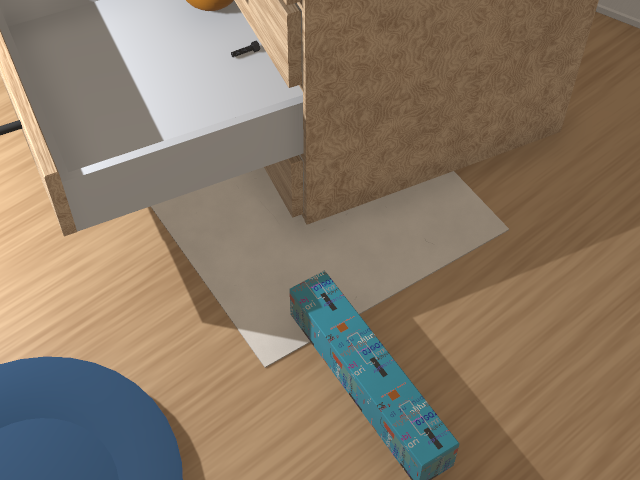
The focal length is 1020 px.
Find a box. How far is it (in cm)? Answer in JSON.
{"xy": [373, 379], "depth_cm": 85.6}
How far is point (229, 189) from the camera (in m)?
1.03
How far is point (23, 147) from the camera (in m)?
1.07
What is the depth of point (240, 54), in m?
1.00
